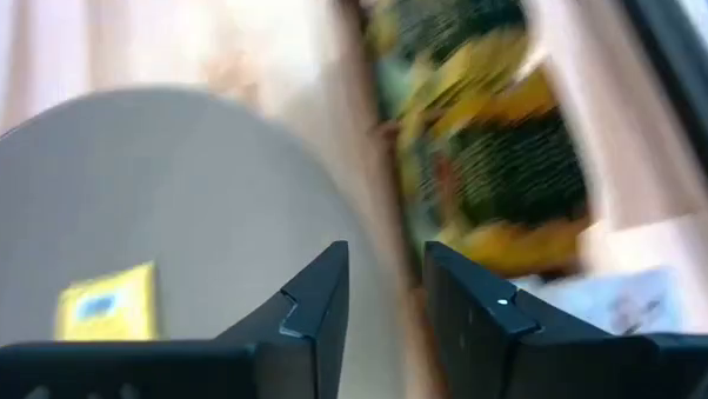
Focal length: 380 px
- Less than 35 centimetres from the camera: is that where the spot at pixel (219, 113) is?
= yes
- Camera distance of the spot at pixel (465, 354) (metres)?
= 0.078
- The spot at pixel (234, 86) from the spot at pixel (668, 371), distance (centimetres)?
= 26.8
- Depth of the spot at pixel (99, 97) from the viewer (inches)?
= 11.0
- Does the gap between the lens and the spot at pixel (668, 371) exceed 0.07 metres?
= no
